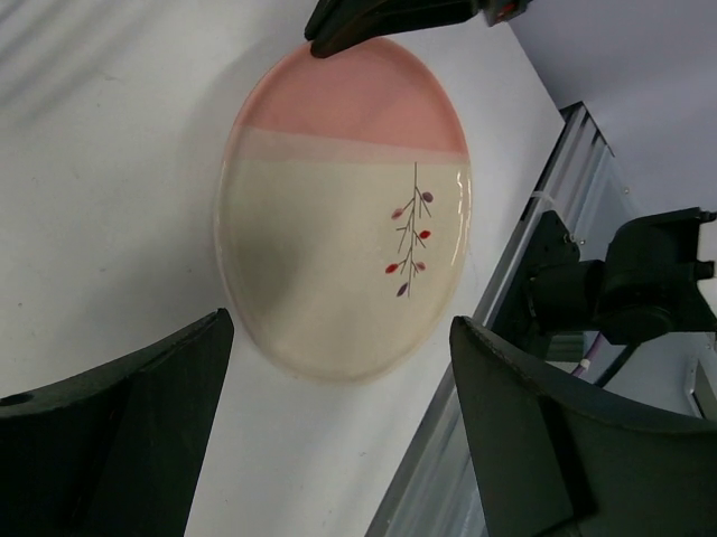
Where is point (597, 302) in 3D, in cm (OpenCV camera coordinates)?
(18.9, 2.5, 34.2)

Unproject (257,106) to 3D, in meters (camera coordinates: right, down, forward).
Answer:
(-0.050, -0.083, 0.219)

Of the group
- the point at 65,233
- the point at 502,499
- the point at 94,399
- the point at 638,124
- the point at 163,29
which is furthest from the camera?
the point at 638,124

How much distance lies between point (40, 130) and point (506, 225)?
36.8cm

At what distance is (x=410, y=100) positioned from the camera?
0.281 m

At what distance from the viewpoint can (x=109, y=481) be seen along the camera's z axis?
79 millimetres

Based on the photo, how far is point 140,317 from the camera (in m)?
0.221

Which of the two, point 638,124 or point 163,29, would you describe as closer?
point 163,29

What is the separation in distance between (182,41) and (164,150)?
6.9 cm

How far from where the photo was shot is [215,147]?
0.256 metres

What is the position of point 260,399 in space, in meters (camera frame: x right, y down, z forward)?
(-0.056, 0.074, 0.253)

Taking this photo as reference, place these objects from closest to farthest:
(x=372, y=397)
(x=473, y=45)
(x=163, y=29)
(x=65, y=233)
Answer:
1. (x=65, y=233)
2. (x=163, y=29)
3. (x=372, y=397)
4. (x=473, y=45)

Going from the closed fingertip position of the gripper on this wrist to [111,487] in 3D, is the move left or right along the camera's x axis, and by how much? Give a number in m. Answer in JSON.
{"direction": "left", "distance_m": 0.039}

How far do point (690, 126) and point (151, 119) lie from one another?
58.0 centimetres

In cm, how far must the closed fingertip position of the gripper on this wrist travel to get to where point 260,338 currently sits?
11.2

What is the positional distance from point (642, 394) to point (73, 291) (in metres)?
0.623

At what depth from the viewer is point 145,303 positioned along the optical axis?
0.732 feet

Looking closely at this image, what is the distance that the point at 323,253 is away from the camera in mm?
273

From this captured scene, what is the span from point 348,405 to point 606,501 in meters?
0.239

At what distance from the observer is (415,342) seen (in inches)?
12.85

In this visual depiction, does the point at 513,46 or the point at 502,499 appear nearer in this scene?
the point at 502,499

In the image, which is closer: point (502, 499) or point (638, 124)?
point (502, 499)

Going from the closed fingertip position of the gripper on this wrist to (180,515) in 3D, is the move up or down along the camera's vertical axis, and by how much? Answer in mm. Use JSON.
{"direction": "down", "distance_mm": 44}

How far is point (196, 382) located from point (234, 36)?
0.238 meters

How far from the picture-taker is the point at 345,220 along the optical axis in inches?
11.06

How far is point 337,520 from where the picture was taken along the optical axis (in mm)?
273

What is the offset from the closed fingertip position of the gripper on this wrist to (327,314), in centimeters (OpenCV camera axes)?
(-1.3, 1.0, 12.9)
